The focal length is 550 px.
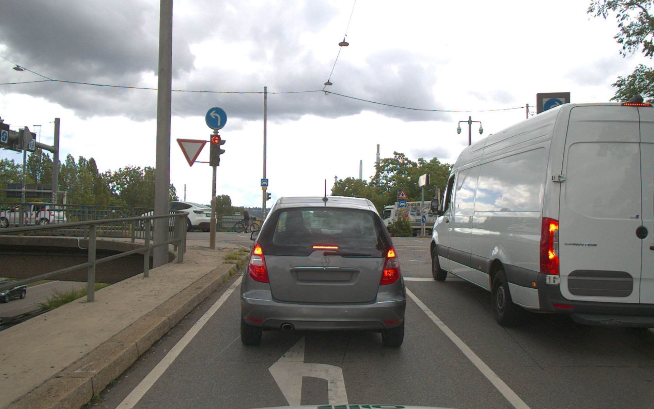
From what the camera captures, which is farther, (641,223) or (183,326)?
(183,326)

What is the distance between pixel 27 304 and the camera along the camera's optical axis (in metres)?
49.0

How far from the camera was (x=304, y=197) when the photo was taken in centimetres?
595

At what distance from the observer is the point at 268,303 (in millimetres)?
5437

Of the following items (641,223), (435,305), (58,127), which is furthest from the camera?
(58,127)

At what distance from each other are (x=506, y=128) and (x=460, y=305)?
2657 millimetres

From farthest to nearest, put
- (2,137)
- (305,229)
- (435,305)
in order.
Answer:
(2,137) > (435,305) > (305,229)

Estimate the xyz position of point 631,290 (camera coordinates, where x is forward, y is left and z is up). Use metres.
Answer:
(5.43, -2.95, -0.84)

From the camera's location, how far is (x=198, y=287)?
8.53 metres

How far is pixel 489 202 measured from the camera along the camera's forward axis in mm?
8114

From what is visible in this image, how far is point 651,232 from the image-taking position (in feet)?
17.7

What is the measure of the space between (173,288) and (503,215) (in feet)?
16.2

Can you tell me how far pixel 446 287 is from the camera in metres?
10.4

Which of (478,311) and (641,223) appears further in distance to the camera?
(478,311)

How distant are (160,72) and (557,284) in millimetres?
9378

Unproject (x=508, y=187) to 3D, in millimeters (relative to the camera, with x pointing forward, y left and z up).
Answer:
(7335, -2342, 167)

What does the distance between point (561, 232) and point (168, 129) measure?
8834 millimetres

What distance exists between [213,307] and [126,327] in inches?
84.6

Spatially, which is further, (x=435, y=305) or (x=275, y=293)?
(x=435, y=305)

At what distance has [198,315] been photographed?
7.22 m

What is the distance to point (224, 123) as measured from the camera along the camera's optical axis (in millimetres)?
15697

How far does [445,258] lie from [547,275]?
15.7 feet

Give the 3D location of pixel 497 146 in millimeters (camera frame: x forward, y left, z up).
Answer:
(8132, -2445, 766)
